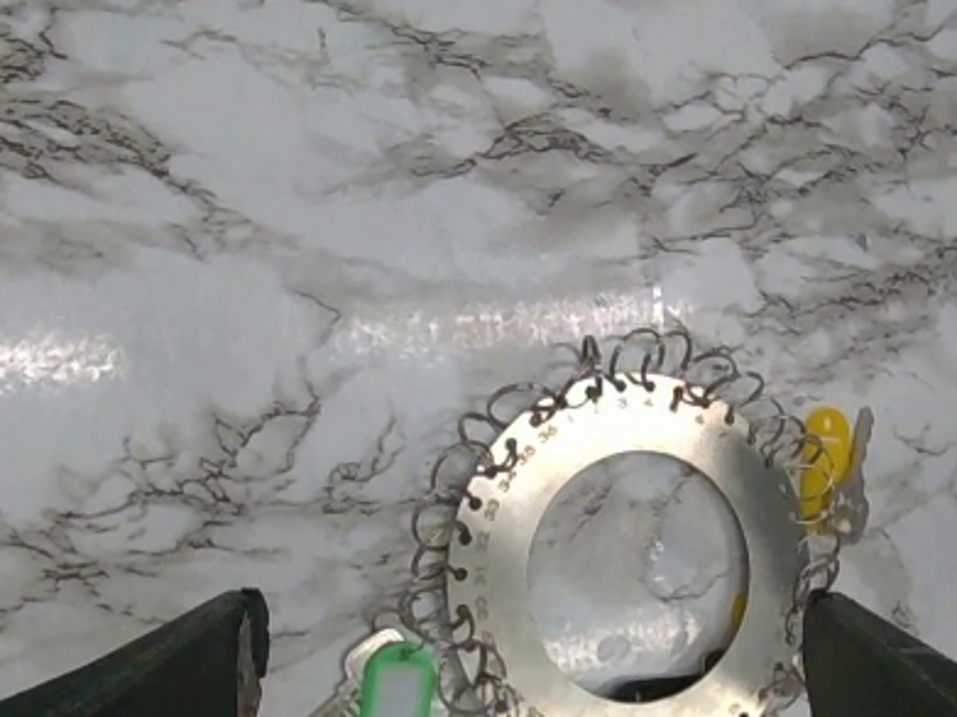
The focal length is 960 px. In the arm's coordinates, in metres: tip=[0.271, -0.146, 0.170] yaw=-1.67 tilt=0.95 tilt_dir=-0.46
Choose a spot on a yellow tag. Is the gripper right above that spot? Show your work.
Yellow tag: pixel (823, 475)
Where the gripper would land: (324, 554)
Gap right in the image ~ 0.188 m
Gap up in the image ~ 0.024 m
Image right, in the arm's axes = (cos(yaw), sin(yaw)) = (cos(-1.67), sin(-1.67)) = (-0.099, -0.995)
Image up, in the arm's axes = (-sin(yaw), cos(yaw)) = (0.995, -0.099)
Move = gap right * image right + gap up * image up = 0.188 * (-0.099, -0.995) + 0.024 * (0.995, -0.099) = (0.005, -0.189) m
Target = tip + move = (0.271, -0.146) + (0.005, -0.189) = (0.276, -0.335) m
Length of the move = sqrt(0.005**2 + (-0.189)**2) = 0.189 m
Lined up (within 0.02 m)? 0.189 >= 0.02, so no
